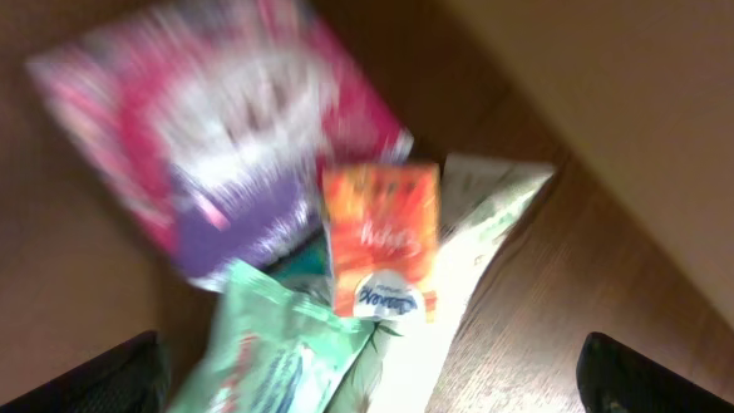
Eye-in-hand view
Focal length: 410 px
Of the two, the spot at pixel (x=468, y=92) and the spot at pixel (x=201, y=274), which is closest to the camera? The spot at pixel (x=201, y=274), by the look of it.
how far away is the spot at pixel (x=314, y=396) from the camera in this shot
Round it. Looks like 7 in.
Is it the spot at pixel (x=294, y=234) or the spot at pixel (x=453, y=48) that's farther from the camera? That would be the spot at pixel (x=453, y=48).
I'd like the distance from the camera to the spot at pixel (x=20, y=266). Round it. It's 8 in away.
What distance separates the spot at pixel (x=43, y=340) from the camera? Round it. Depth: 7 in.
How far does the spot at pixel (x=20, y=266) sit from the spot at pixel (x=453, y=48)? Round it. Approximately 11 in.
